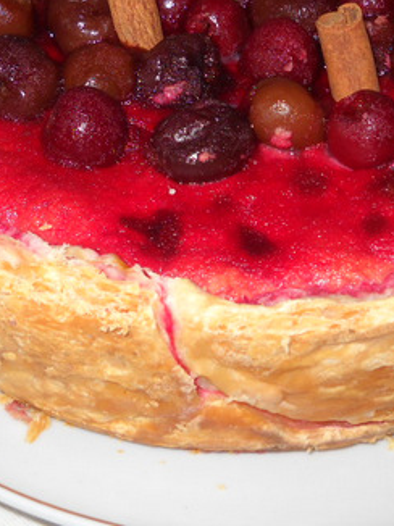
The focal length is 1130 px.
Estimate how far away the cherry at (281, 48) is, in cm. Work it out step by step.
Edge pixels: (241, 57), (320, 57)
Actual span ≈ 2.0 cm
Span in the image = 320 − 241 = 79 px
Distance = focal length × actual span / span in the image = 1130 × 2.0 / 79 = 28.6 cm
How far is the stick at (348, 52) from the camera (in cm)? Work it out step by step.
Edge pixels: (337, 8), (356, 93)
Actual span ≈ 2.3 cm
Span in the image = √((356 − 337)² + (93 − 8)²) = 87 px
Distance = focal length × actual span / span in the image = 1130 × 2.3 / 87 = 29.9 cm
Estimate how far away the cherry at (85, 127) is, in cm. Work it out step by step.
Edge pixels: (44, 127), (129, 127)
Actual span ≈ 2.1 cm
Span in the image = 129 − 44 = 85 px
Distance = focal length × actual span / span in the image = 1130 × 2.1 / 85 = 27.9 cm
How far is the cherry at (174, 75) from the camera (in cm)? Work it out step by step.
Edge pixels: (137, 70), (222, 70)
Actual span ≈ 2.2 cm
Span in the image = 222 − 137 = 85 px
Distance = focal length × actual span / span in the image = 1130 × 2.2 / 85 = 29.2 cm
